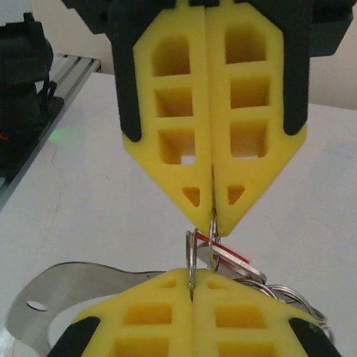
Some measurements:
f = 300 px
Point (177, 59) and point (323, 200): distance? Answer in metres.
Around 0.377m, point to point.
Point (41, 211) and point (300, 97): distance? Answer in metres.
Around 0.312m, point to point.
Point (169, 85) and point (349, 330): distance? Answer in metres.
Around 0.291m, point to point.
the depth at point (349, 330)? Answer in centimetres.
Its depth is about 26.5cm.
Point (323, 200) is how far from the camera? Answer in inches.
Point (323, 200) sits about 15.7in away.
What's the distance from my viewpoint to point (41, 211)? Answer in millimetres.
Close to 326mm.
